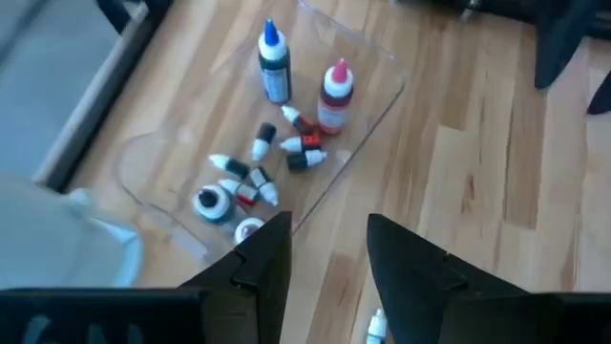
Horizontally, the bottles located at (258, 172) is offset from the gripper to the left.
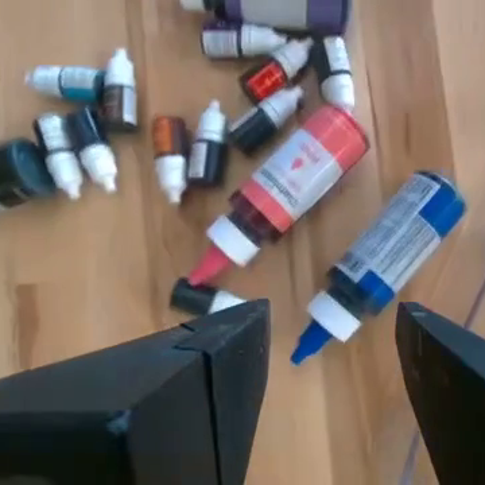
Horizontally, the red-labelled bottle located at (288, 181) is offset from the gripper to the left.
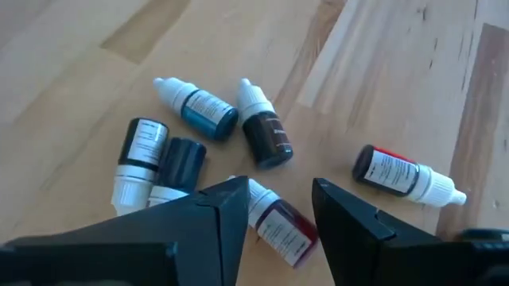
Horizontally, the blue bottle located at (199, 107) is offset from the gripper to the left.
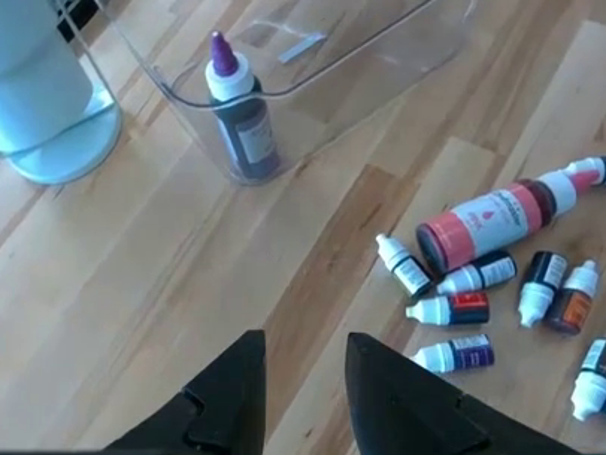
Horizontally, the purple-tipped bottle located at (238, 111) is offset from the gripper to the left.
